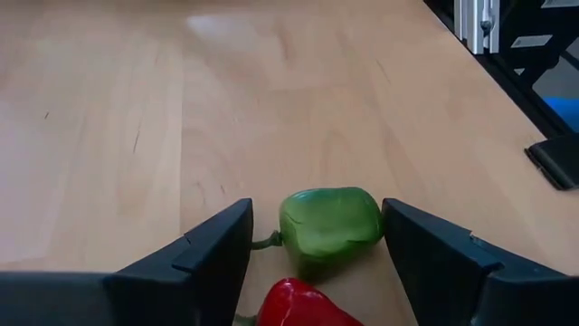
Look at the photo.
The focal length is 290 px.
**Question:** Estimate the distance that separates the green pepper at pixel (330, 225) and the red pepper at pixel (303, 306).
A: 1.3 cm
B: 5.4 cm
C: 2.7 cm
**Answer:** C

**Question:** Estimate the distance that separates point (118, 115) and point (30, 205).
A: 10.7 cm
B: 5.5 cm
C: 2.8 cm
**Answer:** B

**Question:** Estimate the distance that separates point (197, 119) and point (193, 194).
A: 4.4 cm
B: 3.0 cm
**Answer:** A

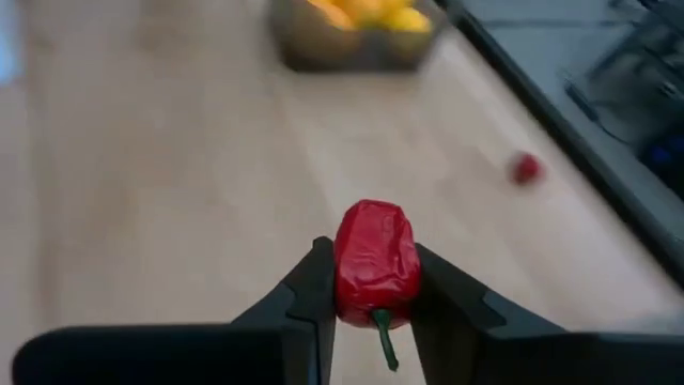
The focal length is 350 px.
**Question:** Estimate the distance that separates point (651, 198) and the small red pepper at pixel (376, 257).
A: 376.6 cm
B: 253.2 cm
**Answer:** B

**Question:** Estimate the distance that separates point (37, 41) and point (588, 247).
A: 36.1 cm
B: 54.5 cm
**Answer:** B

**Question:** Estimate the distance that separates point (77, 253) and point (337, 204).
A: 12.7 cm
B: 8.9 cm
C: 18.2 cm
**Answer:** C

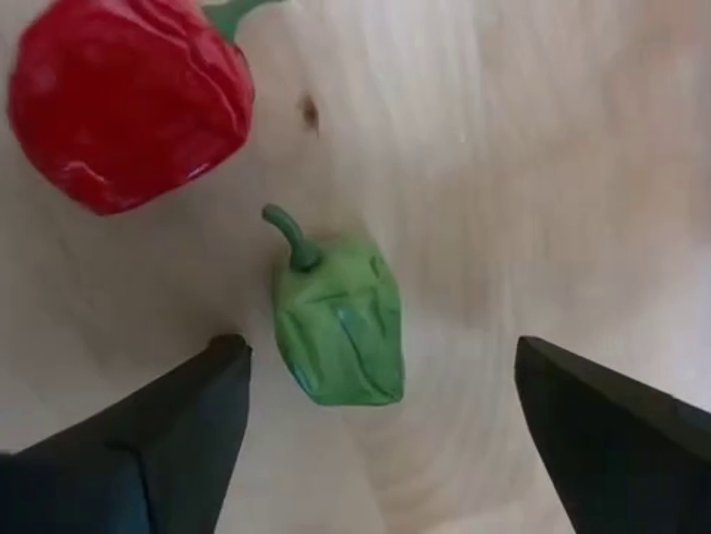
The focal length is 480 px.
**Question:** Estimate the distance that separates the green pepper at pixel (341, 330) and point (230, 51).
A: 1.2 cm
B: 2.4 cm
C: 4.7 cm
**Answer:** C

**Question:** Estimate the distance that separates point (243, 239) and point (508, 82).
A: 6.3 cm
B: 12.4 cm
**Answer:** A

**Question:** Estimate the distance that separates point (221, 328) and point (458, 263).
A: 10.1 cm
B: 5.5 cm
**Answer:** B

